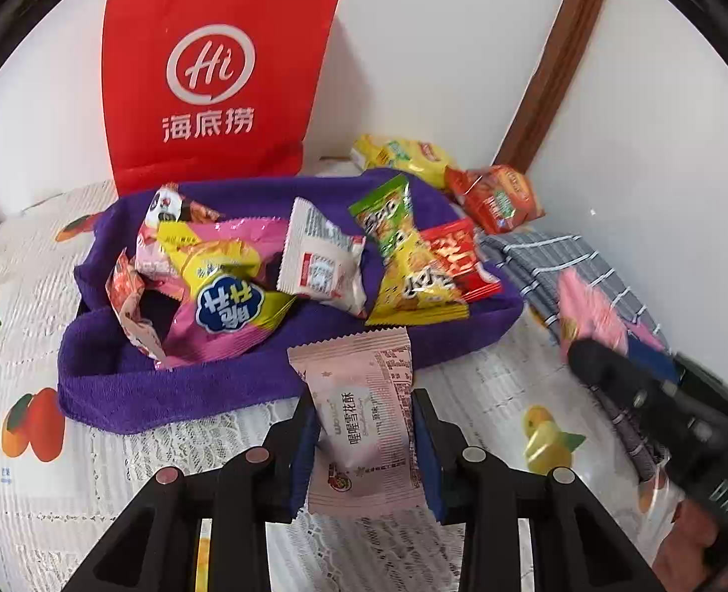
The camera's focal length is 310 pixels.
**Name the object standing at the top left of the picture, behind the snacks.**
It is a red bag with white lettering and a round logo.

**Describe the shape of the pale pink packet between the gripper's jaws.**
It is roughly rectangular, with crimped ends.

**what's the real distance the purple tray at pixel (180,382) to the spot at pixel (610,204)
Report lengths in cm. Answer in a sentence.**
That's roughly 66.5 cm.

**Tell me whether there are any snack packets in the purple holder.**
Yes, there are several.

**Say the depth of the purple tray at pixel (180,382). Report lengths in cm. Tell me briefly.**
12.9 cm, roughly.

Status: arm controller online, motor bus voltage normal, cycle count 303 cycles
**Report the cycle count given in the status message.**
303 cycles

**How far apart, point to point, are the spot at pixel (404,320) and the flat pale-pink packet at pixel (364,422)? Report lengths in cm. Tell me briefly.**
Best guess: 11.7 cm.

